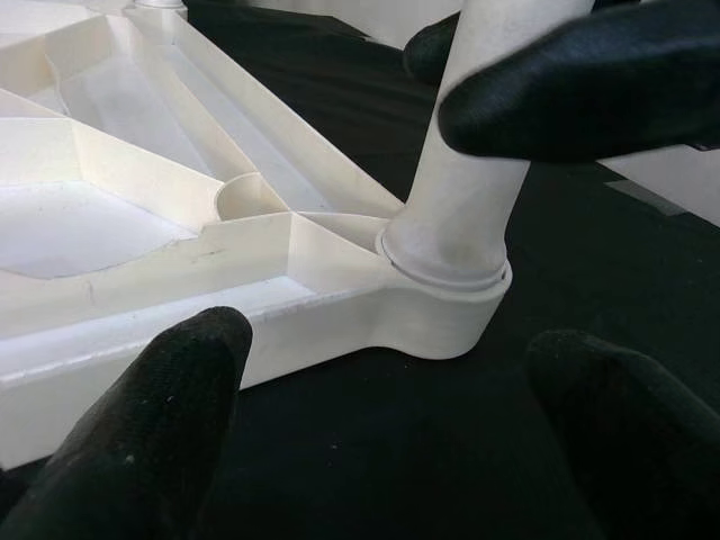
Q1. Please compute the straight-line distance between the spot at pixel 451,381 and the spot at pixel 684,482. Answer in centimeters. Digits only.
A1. 13.6

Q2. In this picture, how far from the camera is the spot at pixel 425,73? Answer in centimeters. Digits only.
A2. 14.9

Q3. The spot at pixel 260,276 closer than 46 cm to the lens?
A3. Yes

